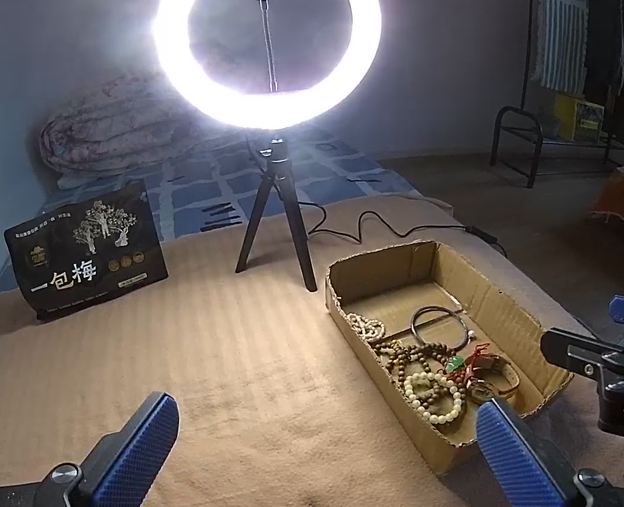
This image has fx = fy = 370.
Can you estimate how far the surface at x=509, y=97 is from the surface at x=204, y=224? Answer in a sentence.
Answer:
The straight-line distance between the surface at x=204, y=224 and the surface at x=509, y=97 is 83.8 inches.
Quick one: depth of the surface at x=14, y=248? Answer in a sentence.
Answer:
The estimated depth of the surface at x=14, y=248 from the camera is 15.8 inches.
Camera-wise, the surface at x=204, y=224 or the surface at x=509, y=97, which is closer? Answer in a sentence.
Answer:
Checking the surface at x=204, y=224 against the surface at x=509, y=97, the one with less depth is the surface at x=204, y=224.
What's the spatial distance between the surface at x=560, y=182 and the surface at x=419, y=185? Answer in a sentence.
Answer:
The distance from the surface at x=560, y=182 to the surface at x=419, y=185 is 36.6 inches.
